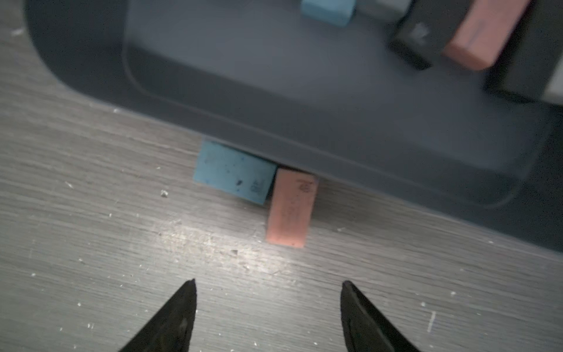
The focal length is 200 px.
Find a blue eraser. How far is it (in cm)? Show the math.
Location: (231, 170)
Opposite edges: (197, 159), (270, 184)
Span in the image = sqrt((270 - 197)^2 + (184 - 159)^2) = 77 px
Actual span ≈ 4.3 cm
Depth = focal length * actual span / span in the image = 200 * 4.3 / 77 = 11.2 cm
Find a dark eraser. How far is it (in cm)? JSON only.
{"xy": [427, 28], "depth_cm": 9.8}
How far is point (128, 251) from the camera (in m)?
0.133
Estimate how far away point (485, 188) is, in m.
0.125
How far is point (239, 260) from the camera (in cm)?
13.4
